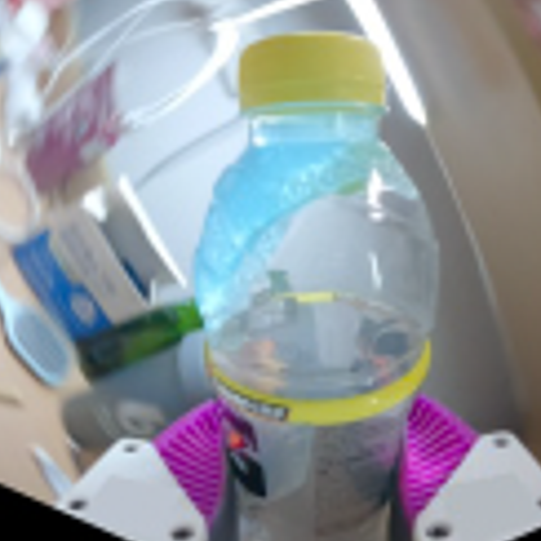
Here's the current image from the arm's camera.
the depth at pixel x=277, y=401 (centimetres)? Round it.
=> 8 cm
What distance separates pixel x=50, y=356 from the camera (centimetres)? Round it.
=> 35 cm
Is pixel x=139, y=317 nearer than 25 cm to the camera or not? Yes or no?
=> No
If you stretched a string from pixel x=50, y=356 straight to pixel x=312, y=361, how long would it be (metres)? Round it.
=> 0.38 m
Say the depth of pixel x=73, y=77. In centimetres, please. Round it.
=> 45 cm
